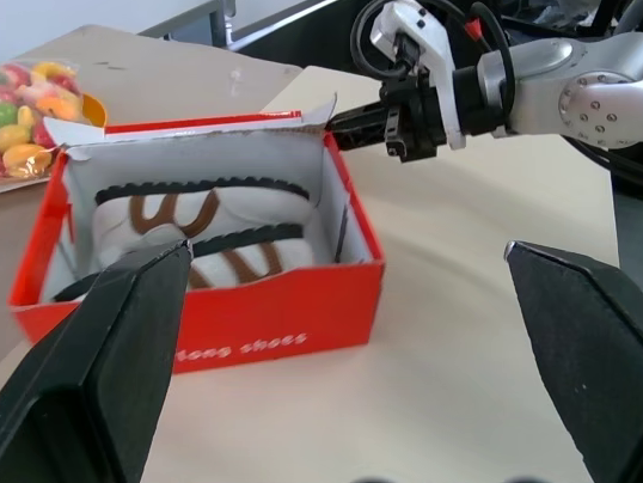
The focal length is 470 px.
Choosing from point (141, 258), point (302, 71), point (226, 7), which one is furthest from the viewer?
point (226, 7)

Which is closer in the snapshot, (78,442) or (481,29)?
(78,442)

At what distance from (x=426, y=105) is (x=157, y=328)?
0.933ft

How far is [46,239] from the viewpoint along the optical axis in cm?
27.9

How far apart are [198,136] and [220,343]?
0.498ft

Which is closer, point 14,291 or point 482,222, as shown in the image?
point 14,291

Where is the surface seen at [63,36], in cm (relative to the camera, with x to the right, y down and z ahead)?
(-39.0, -31.1, 70.0)

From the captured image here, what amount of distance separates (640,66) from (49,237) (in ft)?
1.186

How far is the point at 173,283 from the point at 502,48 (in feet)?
0.953

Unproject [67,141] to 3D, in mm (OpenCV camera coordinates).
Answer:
(-180, -71, 330)

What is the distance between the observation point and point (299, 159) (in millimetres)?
365

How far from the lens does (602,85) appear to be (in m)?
0.276

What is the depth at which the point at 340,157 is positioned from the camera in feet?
1.108

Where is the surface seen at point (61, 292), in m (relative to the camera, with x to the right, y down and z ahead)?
(-0.157, 0.031, 0.283)

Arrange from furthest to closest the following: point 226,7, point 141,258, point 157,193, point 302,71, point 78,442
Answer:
point 226,7 → point 302,71 → point 157,193 → point 141,258 → point 78,442

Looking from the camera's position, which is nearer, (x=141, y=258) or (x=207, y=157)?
(x=141, y=258)

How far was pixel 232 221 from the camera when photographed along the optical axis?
32.8 cm

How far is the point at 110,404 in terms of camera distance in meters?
0.063

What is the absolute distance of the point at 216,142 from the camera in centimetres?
34.3

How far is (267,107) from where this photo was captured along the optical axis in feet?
1.787

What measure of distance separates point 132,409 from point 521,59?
12.64 inches

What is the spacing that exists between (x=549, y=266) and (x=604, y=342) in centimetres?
1.9

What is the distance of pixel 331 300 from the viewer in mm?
270
